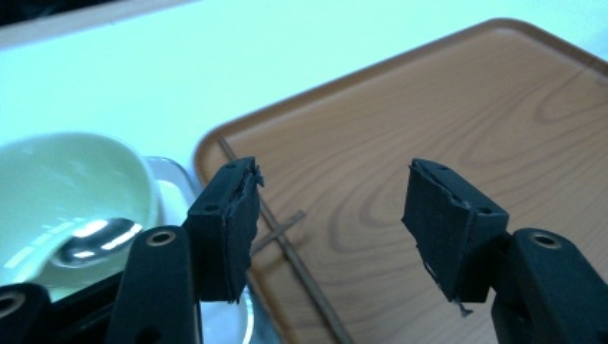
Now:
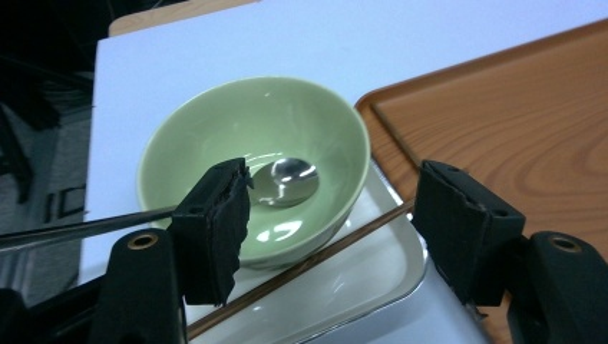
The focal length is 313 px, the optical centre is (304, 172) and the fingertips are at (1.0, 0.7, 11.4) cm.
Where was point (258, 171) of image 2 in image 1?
[62, 247]
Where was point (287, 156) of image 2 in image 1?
[104, 218]
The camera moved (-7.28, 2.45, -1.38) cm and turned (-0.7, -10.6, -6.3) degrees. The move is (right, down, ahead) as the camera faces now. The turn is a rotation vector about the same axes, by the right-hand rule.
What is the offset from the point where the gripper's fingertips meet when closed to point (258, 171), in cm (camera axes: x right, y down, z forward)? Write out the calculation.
Same point in image 1: (62, 247)
Lens distortion: small
With the camera's turn undone = (62, 247) rotated by (0.7, 10.6, 6.3) degrees = (139, 214)
Shift in x = 139 − 258 = -119 px
Pixels from centre = 139 − 304 = -165 px
Depth = (focal length × move right − pixels from centre × move ahead) ÷ shift = (313 × (-7.28) − (-165) × (-1.38)) ÷ (-119) = (-2278.64 − 227.7) ÷ (-119) = -2506.34 ÷ (-119) = 21.1 cm
Right of the camera = (x − centre x) × depth ÷ focal length = (258 − 304) × 21.1 ÷ 313 = -3.1 cm
Down from the camera = (y − centre y) × depth ÷ focal length = (171 − 172) × 21.1 ÷ 313 = -0.1 cm
Offset = (right, down, depth) − fingertips = (-3.1, -0.1, 21.1) − (1.0, 0.7, 11.4) = (-4.1, -0.8, 9.7) cm
Between the fingers? no
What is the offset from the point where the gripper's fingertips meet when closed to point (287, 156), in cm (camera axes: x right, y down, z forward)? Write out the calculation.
Same point in image 1: (104, 218)
Lens distortion: small
With the camera's turn undone = (104, 218) rotated by (0.7, 10.6, 6.3) degrees = (175, 193)
Shift in x = 175 − 287 = -112 px
Pixels from centre = 175 − 304 = -129 px
Depth = (focal length × move right − pixels from centre × move ahead) ÷ shift = (313 × (-7.28) − (-129) × (-1.38)) ÷ (-112) = (-2278.64 − 178.02) ÷ (-112) = -2456.66 ÷ (-112) = 21.9 cm
Right of the camera = (x − centre x) × depth ÷ focal length = (287 − 304) × 21.9 ÷ 313 = -1.2 cm
Down from the camera = (y − centre y) × depth ÷ focal length = (156 − 172) × 21.9 ÷ 313 = -1.1 cm
Offset = (right, down, depth) − fingertips = (-1.2, -1.1, 21.9) − (1.0, 0.7, 11.4) = (-2.2, -1.8, 10.5) cm
Between the fingers? no
